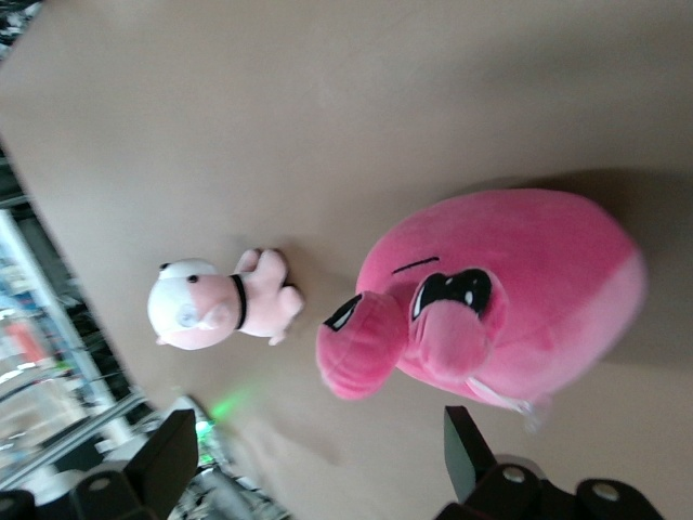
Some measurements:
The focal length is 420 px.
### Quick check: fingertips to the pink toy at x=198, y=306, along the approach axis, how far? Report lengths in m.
0.316 m.

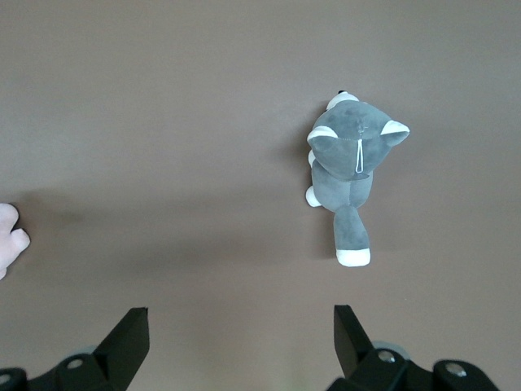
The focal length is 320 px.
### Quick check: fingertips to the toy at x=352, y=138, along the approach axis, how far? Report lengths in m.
0.276 m.

